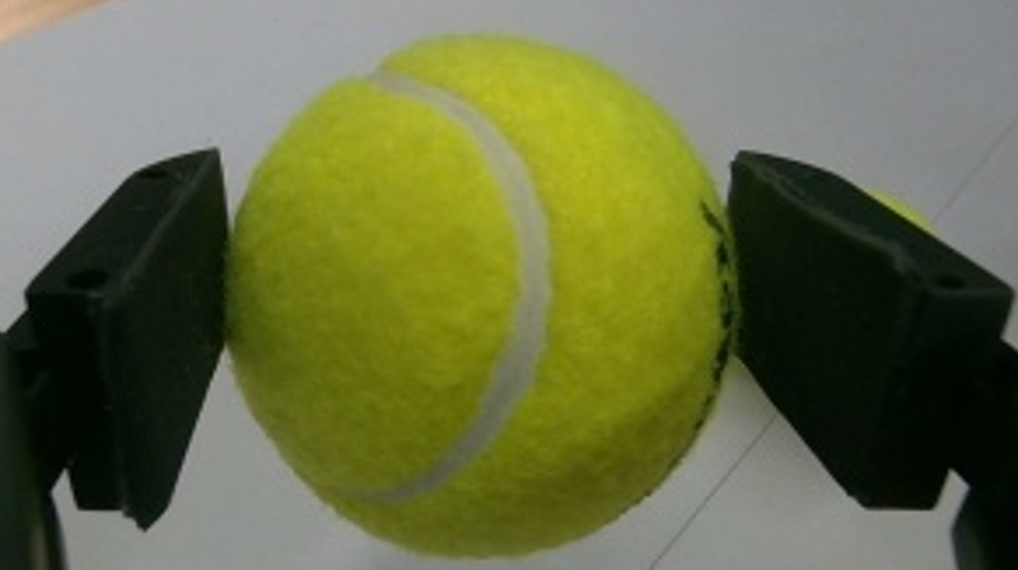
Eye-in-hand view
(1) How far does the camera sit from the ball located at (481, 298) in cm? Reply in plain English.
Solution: Somewhere near 8.2 cm.
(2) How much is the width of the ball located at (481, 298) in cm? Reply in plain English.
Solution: 6.3 cm wide.
